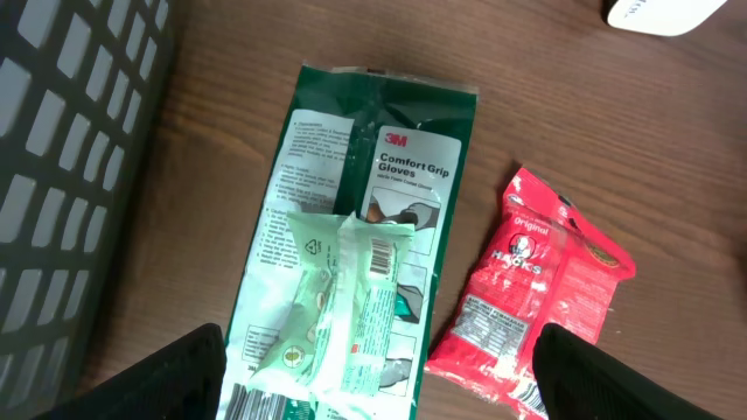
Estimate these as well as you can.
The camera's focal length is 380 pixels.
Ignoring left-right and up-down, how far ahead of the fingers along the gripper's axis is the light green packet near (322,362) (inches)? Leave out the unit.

3.3

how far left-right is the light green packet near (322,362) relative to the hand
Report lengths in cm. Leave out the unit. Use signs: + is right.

-3.0

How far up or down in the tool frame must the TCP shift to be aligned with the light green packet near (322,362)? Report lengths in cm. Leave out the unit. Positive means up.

-10.1

